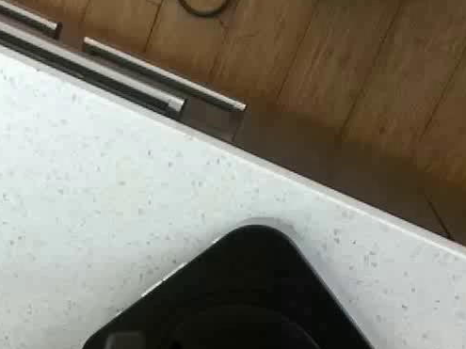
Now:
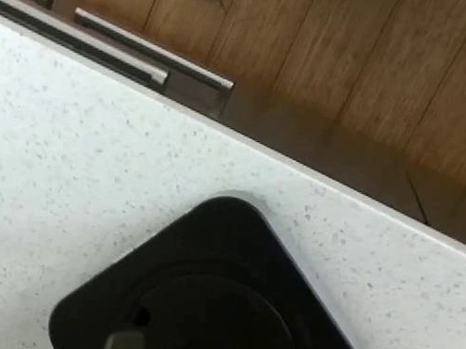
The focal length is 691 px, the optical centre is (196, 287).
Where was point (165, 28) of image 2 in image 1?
[166, 50]
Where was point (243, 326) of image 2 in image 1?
out of view
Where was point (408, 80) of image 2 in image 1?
[411, 89]
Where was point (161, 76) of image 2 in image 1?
[178, 104]
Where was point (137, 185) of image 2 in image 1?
[162, 216]
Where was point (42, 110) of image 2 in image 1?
[63, 145]
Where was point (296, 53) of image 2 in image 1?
[297, 68]
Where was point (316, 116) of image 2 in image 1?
[321, 129]
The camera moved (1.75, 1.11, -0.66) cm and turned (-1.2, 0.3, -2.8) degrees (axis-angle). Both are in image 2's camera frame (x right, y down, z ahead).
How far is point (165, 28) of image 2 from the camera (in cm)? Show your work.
Same point in image 1: (166, 50)
Lens distortion: small
Corrected for the turn = (166, 50) rotated by (1.2, -0.3, 2.8) degrees = (174, 32)
Shift in x = 174 − 165 = 9 px, too small to triangulate
Depth ≈ 130.2 cm
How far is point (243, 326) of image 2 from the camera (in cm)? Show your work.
Same point in image 1: out of view, so can't triangulate
Depth ≈ 45.1 cm
